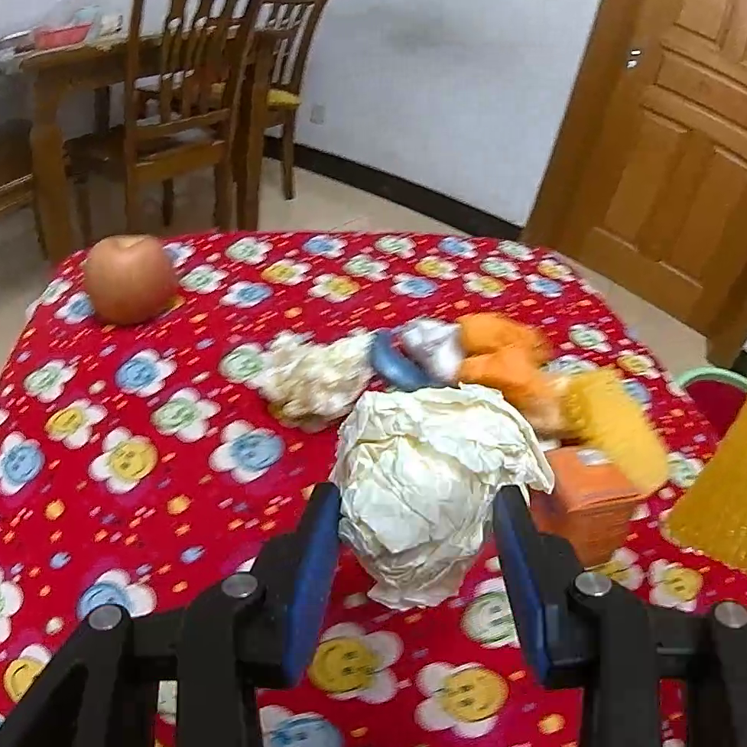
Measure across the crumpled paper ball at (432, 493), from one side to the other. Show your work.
Actual span ≈ 4.6 cm
Edge pixels: (349, 416), (484, 540)
Span in the image = √((484 - 349)² + (540 - 416)²) = 183 px
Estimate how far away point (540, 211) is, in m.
1.688
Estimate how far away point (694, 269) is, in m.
1.665
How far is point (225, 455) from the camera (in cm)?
24.1
